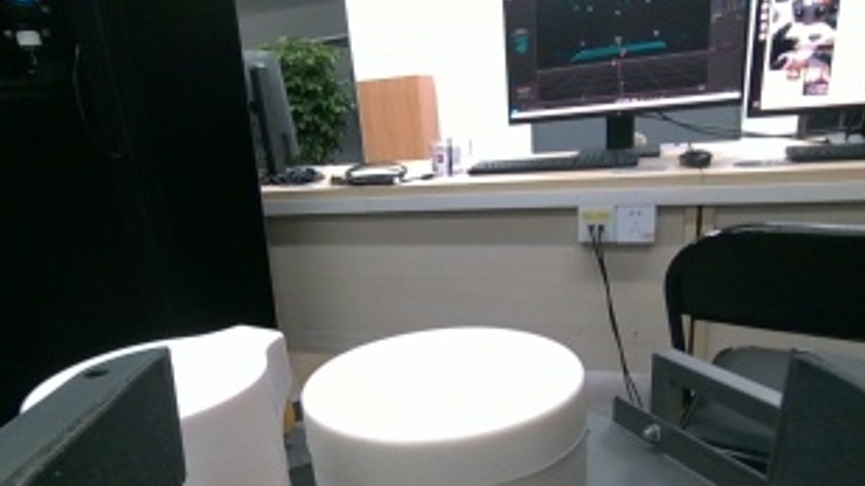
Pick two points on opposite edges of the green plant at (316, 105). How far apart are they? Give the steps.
True size ~ 70.6 cm
Opposite edges: (297, 39), (330, 152)
Apparent size = sqrt((330 - 297)**2 + (152 - 39)**2) = 118 px
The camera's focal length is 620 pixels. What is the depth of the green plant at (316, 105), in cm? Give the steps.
Depth = focal length * true size / apparent size = 620 * 70.6 / 118 = 370.9 cm
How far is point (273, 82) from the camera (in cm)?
210.5
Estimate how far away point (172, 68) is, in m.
1.327
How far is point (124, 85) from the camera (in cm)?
133.2
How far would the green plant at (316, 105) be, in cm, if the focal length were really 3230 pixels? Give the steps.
Depth = focal length * true size / apparent size = 3230 * 70.6 / 118 = 1932.5 cm
